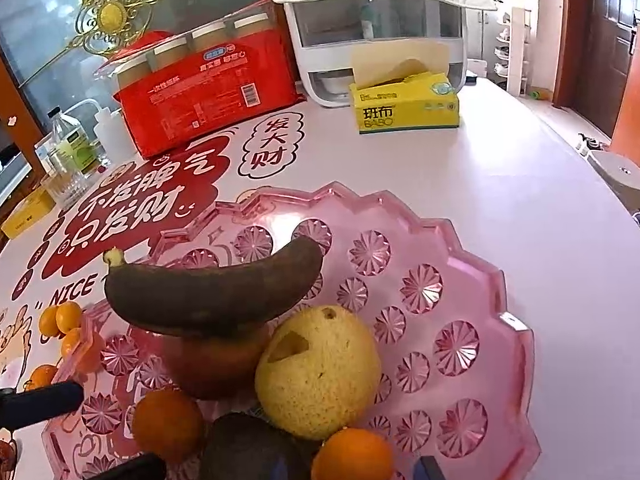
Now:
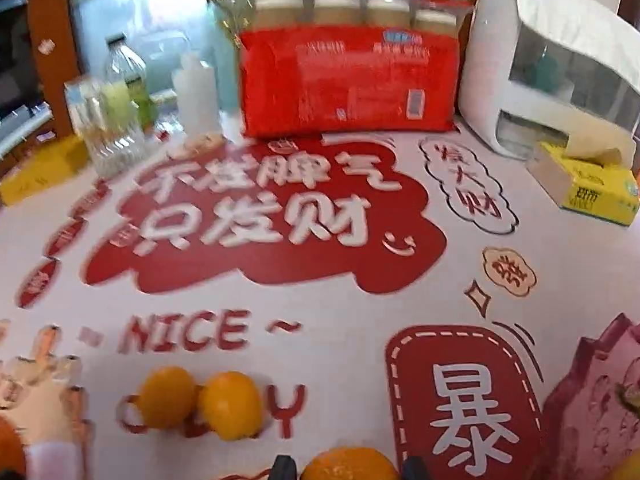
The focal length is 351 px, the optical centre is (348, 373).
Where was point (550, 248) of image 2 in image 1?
[311, 172]
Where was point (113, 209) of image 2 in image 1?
[63, 231]
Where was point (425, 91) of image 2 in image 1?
[254, 82]
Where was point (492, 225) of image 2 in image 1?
[264, 172]
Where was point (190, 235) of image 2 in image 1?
[90, 238]
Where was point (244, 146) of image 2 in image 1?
[143, 165]
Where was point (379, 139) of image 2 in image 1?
[227, 132]
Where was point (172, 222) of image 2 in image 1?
[85, 233]
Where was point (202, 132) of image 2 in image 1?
[123, 162]
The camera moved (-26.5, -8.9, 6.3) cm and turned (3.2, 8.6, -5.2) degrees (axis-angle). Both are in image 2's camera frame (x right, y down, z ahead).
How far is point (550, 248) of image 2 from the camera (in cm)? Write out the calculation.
In image 1: (311, 172)
Lens distortion: too large to triangulate
Depth by eye ≈ 28.0 cm
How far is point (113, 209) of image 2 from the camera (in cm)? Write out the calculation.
In image 1: (63, 231)
Lens distortion: too large to triangulate
Depth by eye ≈ 28.7 cm
